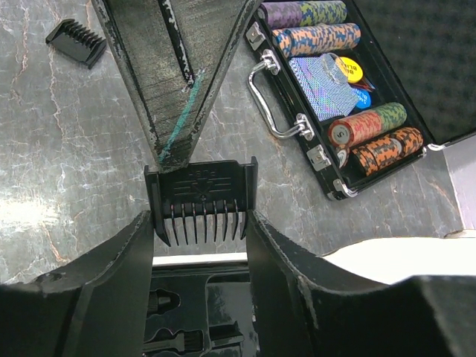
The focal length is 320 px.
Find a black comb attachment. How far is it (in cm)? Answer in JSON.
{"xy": [206, 193], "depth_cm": 14.1}
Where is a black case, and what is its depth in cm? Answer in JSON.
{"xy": [436, 53], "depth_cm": 47.3}
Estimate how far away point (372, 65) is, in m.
0.507
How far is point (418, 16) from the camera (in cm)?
47.9
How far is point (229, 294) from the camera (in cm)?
30.3
